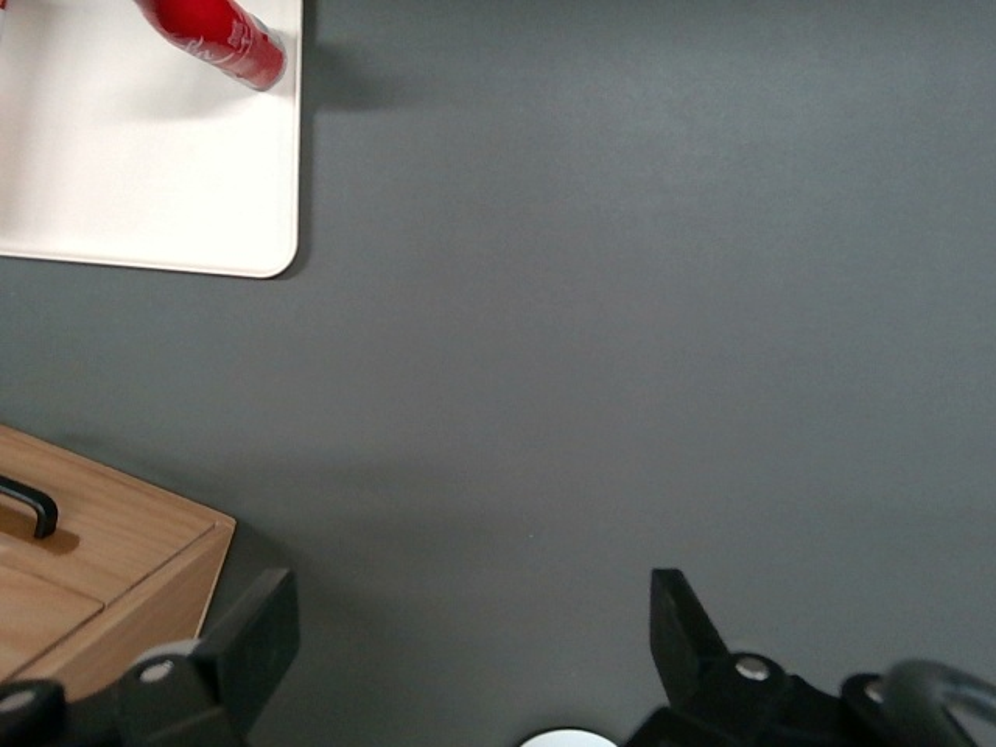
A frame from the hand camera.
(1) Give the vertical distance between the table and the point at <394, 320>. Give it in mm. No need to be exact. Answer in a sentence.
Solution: Its height is 0mm.
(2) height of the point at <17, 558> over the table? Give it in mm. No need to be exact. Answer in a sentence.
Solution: It's 124mm up.
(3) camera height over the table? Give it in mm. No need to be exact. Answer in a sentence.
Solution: The camera is at 543mm.
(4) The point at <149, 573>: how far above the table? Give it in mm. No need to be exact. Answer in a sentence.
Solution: It's 98mm up.
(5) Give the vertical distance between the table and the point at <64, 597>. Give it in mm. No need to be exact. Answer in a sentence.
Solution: Its height is 144mm.
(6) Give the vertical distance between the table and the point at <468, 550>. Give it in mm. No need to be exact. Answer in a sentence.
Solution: It's 0mm up.
